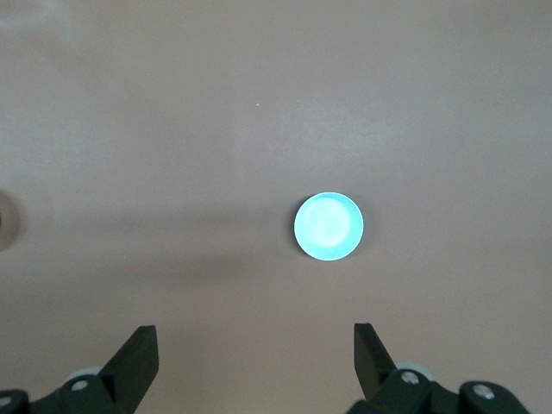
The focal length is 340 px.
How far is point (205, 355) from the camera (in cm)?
64.7
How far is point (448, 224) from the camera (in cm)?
61.8
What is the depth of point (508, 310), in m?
0.637
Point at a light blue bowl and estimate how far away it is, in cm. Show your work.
Pixel: (329, 228)
Edge pixels: (294, 226), (363, 226)
Apparent size = 363 − 294 = 69 px
True size ≈ 12.2 cm
Distance = focal length × true size / apparent size = 340 × 12.2 / 69 = 60.1 cm
